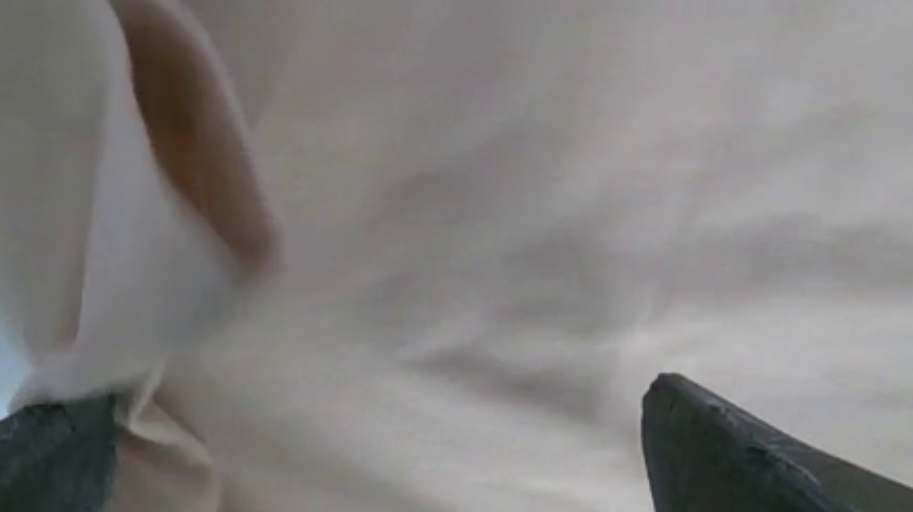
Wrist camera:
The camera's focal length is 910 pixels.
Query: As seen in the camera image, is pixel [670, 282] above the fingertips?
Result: yes
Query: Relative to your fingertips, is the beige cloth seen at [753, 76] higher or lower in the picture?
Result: higher
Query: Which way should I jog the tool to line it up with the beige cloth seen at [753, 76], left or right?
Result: right
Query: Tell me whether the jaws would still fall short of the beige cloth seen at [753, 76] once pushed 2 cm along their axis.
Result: yes
